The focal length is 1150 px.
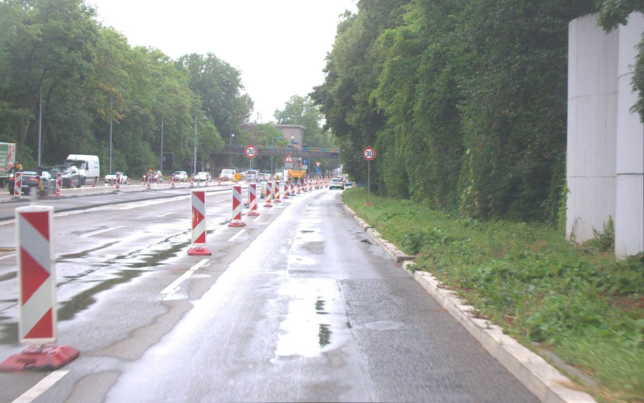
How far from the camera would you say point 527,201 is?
32.0 m

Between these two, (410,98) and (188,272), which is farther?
(410,98)

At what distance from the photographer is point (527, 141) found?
33538 millimetres

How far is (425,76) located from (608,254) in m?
20.3

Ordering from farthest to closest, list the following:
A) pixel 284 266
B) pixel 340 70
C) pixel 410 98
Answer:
1. pixel 340 70
2. pixel 410 98
3. pixel 284 266

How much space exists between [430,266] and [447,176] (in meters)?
23.0

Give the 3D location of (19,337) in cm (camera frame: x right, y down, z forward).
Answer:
(-236, 109, 903)

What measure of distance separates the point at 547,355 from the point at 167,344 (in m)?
3.49

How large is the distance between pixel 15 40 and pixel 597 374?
249ft

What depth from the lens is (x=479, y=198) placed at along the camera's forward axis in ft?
108

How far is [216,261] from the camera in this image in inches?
807

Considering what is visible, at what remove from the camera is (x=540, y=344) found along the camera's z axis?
32.6 feet

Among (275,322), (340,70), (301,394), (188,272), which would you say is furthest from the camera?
(340,70)

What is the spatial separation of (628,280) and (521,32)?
16.9 metres

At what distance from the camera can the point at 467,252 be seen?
18895mm

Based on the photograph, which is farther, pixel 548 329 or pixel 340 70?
pixel 340 70

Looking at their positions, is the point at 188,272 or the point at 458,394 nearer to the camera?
the point at 458,394

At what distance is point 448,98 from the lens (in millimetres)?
37240

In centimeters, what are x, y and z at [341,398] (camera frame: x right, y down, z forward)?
(16, 142, 820)

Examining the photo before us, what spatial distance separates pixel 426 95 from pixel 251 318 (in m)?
26.7

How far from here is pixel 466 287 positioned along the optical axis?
1516 cm

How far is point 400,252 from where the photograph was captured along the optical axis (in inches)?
886

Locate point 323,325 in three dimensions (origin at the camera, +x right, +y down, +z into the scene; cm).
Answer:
(4, 136, 1228)
